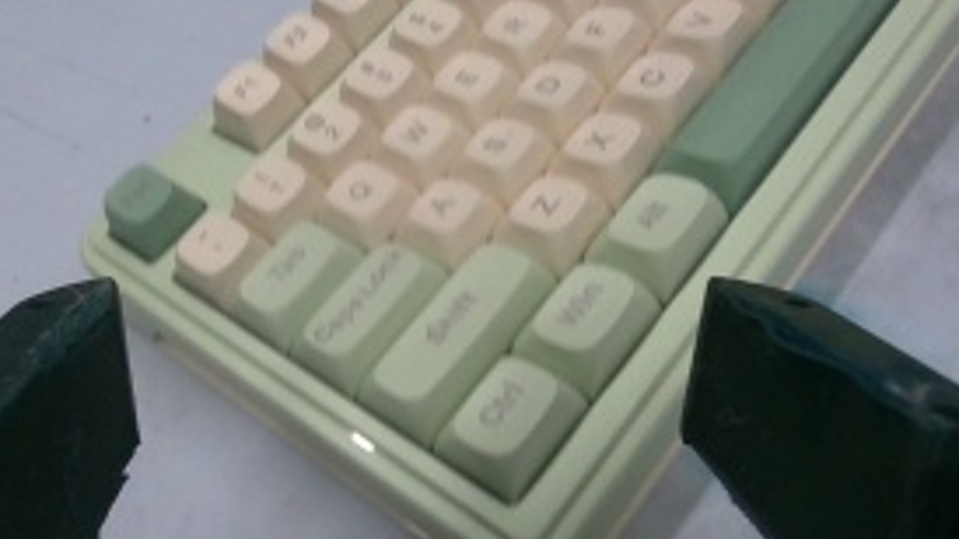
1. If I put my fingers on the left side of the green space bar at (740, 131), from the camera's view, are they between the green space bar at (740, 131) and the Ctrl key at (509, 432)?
Yes
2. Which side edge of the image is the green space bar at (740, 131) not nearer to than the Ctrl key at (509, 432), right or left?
Left
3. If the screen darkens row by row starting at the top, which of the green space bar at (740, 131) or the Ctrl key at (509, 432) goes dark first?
The green space bar
